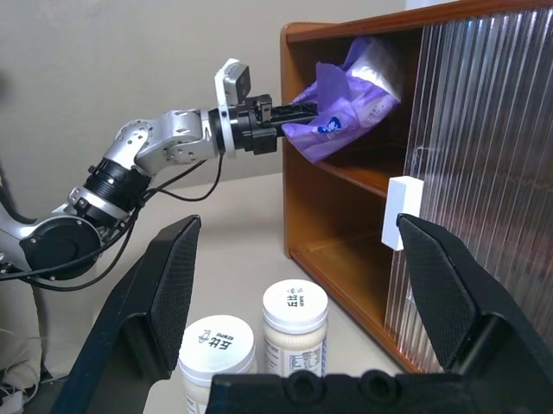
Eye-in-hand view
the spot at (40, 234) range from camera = 32.6 centimeters
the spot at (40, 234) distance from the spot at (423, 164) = 34.9 centimeters
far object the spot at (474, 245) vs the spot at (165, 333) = the spot at (474, 245)
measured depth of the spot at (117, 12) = 91.5 centimeters
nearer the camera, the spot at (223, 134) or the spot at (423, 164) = the spot at (423, 164)
